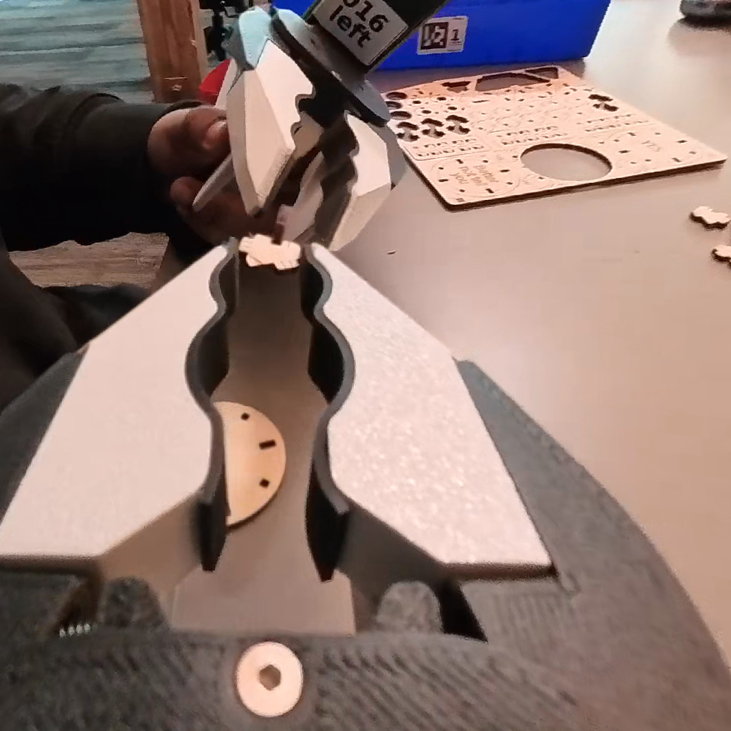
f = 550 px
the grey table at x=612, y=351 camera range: 0.258 m.
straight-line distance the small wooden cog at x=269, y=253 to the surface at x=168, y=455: 0.080 m.
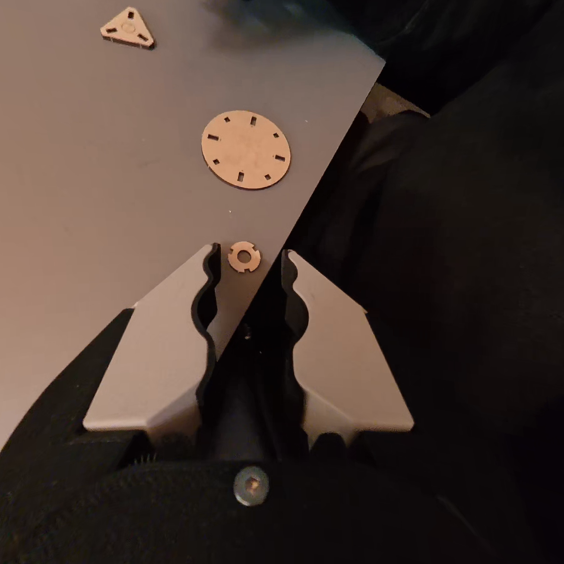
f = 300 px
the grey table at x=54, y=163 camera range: 0.142 m.
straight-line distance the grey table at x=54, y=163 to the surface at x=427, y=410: 0.187 m.
